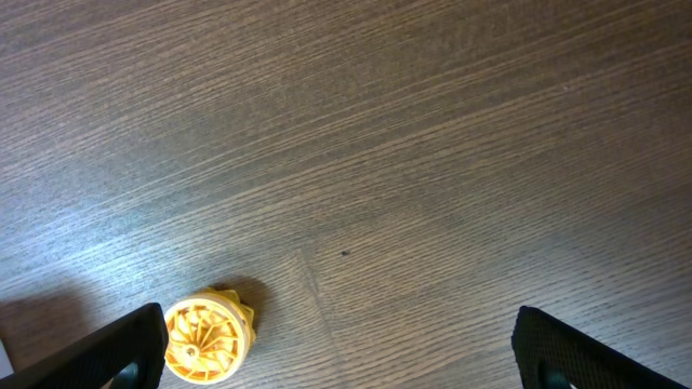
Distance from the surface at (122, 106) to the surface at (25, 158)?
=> 2.8 inches
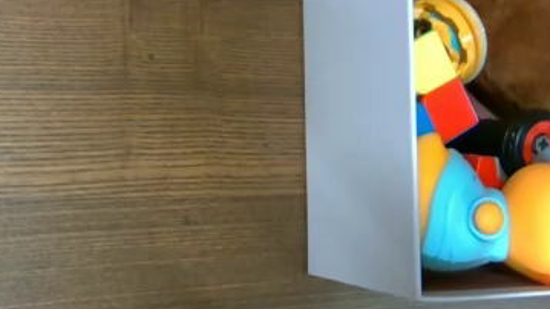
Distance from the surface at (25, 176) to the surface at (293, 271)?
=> 5.5 inches
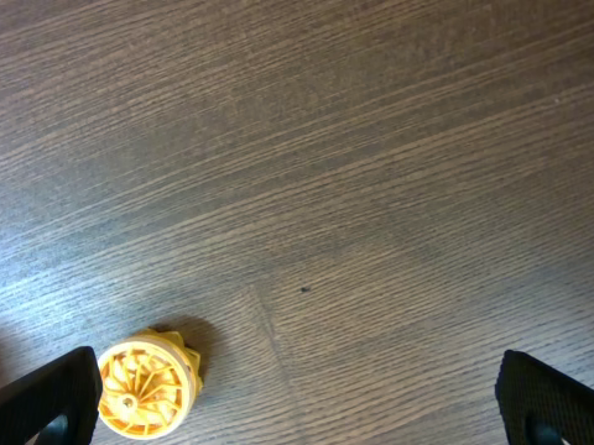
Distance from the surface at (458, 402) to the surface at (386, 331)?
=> 2.2 inches
